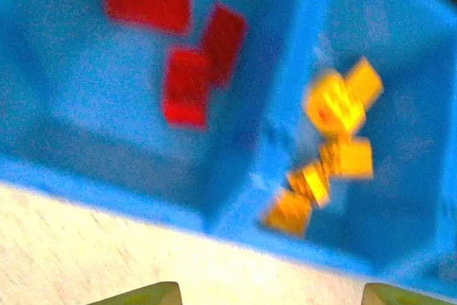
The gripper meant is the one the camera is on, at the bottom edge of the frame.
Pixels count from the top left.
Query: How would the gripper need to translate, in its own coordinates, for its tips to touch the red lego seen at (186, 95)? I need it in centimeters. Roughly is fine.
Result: 7 centimeters left, 1 centimeter up and 19 centimeters forward
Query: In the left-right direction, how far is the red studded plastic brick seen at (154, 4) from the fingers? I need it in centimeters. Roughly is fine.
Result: 9 centimeters left
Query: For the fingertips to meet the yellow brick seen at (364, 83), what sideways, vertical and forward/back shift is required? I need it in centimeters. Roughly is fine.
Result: 9 centimeters right, 1 centimeter up and 27 centimeters forward
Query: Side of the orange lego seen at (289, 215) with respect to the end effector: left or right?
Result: Right
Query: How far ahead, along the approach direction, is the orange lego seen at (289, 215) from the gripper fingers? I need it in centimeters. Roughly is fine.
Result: 18 centimeters
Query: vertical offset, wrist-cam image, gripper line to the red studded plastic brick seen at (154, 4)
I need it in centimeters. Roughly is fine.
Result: 8 centimeters up
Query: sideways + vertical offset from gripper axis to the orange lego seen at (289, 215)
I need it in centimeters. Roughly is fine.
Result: 2 centimeters right, 9 centimeters down
